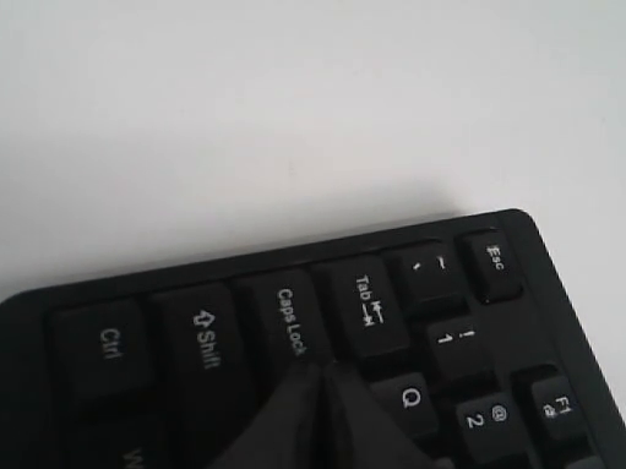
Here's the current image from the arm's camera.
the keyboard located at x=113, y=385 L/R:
left
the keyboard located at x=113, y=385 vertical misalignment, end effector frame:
up by 1 centimetre
